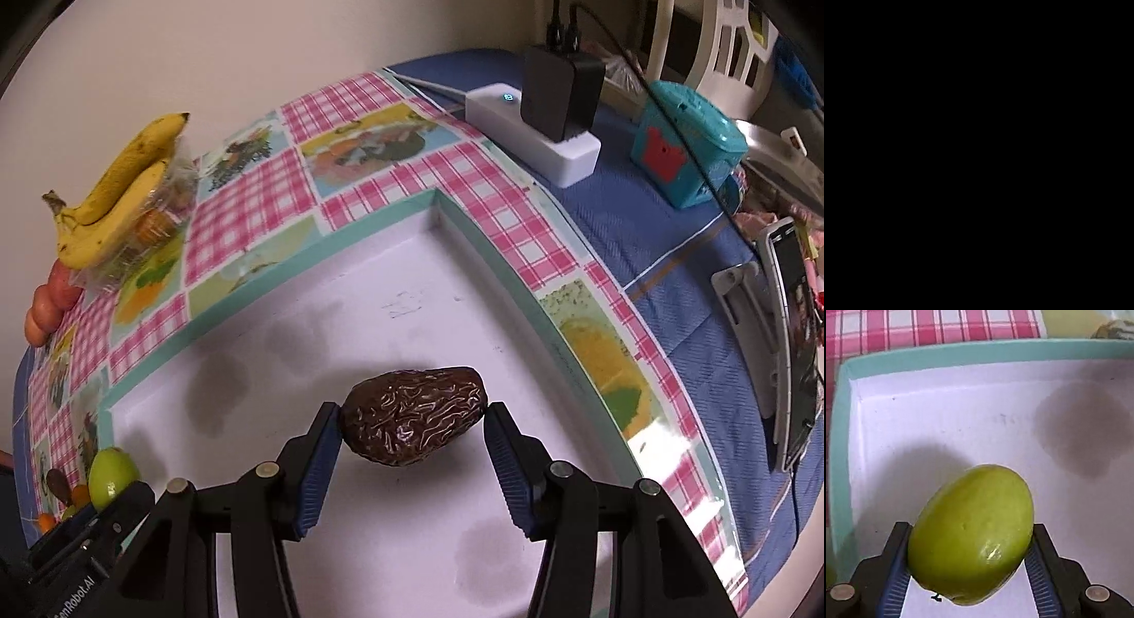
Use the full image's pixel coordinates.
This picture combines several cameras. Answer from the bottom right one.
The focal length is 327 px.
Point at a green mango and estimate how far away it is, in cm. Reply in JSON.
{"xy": [971, 541], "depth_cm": 9.0}
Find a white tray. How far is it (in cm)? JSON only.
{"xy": [1066, 352], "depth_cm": 14.4}
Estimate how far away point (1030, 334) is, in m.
0.166
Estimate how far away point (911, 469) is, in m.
0.137
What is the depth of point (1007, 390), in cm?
15.5
